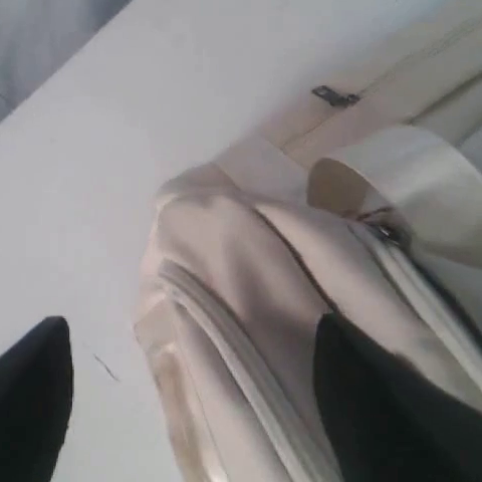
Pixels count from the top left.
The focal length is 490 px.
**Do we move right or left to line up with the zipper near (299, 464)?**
Right

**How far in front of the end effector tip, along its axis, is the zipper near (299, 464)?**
26 mm

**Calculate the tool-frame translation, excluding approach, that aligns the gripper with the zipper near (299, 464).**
36 mm right; 63 mm down

